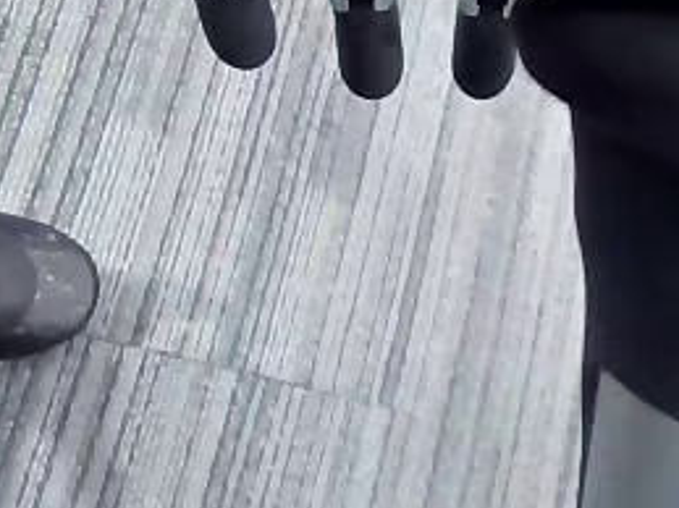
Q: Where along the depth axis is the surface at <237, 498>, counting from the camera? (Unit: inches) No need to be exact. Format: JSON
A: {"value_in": 21}
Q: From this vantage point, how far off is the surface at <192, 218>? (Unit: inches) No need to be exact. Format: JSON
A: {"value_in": 21}
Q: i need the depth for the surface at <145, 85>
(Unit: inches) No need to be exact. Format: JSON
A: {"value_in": 21}
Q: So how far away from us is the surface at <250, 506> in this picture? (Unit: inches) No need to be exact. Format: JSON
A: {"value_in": 21}
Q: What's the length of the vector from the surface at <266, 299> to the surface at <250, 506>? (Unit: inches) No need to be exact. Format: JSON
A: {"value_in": 5}
